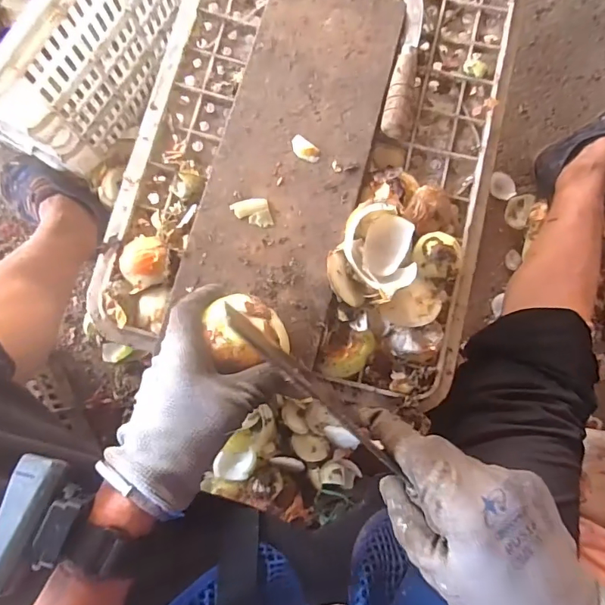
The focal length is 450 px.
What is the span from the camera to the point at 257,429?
0.63 m

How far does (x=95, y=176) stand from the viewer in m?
0.67

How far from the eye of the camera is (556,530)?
24.9cm

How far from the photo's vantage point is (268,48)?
0.42 meters

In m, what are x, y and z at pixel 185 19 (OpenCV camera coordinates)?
(-0.116, -0.282, 0.443)

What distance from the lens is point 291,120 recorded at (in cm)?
41.4

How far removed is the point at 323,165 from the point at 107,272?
8.61 inches

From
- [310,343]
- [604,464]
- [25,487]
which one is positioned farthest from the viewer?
[604,464]

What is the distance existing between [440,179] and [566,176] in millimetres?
338

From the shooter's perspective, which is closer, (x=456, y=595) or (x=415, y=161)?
(x=456, y=595)

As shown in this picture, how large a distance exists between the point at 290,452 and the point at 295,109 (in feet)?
1.45

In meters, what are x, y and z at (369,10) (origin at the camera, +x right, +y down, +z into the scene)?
(0.066, -0.288, 0.434)

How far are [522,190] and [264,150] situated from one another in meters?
0.47

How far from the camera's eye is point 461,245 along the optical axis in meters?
0.41

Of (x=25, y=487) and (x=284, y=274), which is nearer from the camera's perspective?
(x=25, y=487)

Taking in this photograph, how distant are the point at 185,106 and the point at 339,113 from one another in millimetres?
150

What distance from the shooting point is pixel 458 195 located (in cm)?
42.9

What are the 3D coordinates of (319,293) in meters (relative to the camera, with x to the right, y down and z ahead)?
(0.015, -0.009, 0.397)

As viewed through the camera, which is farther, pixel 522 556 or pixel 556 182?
pixel 556 182

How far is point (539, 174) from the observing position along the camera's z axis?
0.68 metres

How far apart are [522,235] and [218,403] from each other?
1.883ft

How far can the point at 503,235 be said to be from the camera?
69.7 cm

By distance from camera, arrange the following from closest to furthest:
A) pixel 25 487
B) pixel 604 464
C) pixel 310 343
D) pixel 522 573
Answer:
pixel 522 573
pixel 25 487
pixel 310 343
pixel 604 464
